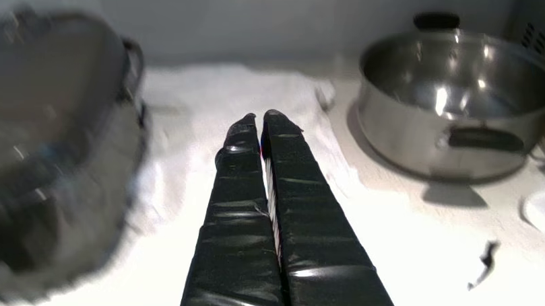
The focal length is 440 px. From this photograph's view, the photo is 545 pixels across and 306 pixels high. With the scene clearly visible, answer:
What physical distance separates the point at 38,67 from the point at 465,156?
1.641ft

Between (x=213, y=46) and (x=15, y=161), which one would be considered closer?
(x=15, y=161)

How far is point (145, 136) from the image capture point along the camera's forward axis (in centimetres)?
65.9

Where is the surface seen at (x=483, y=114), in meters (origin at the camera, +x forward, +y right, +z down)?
(0.667, 0.307, -0.057)

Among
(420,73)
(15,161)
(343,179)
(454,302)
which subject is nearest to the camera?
(15,161)

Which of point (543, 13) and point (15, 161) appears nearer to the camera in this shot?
point (15, 161)

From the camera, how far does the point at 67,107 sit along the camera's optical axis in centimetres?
38.4

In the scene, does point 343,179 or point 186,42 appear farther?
point 186,42

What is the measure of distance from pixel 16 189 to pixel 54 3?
22.20 inches

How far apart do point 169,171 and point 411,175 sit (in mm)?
330

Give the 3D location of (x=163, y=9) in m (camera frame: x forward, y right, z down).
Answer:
(0.779, -0.203, -0.264)

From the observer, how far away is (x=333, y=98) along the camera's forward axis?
2.455 ft

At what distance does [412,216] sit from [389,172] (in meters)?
0.081

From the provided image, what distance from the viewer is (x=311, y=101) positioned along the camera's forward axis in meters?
0.731

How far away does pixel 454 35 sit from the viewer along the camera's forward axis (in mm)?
704

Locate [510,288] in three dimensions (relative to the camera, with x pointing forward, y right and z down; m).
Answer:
(0.475, 0.246, 0.141)

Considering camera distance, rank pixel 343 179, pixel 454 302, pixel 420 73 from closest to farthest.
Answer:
pixel 454 302, pixel 343 179, pixel 420 73

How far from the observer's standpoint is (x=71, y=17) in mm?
518

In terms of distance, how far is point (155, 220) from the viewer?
524 mm

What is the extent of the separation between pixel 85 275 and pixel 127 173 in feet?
0.407

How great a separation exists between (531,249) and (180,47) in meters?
0.642

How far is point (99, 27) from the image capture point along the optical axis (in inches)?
19.74

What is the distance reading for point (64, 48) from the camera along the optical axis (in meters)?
0.461
